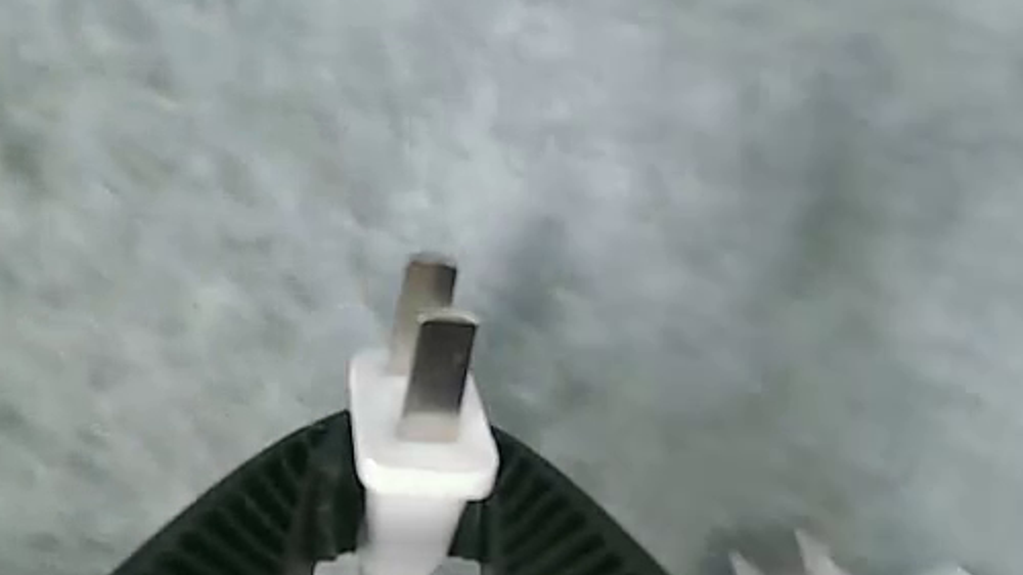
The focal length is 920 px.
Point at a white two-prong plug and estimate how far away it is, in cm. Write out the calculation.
Pixel: (426, 449)
Edge pixels: (357, 466), (498, 460)
Size in pixels = √((498 - 357)² + (466 - 460)²) = 141 px
Actual size ≈ 1.7 cm
Depth = focal length · actual size / size in pixels = 920 · 1.7 / 141 = 11.1 cm
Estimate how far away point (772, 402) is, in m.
0.163
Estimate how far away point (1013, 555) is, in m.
0.185
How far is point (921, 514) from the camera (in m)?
0.178
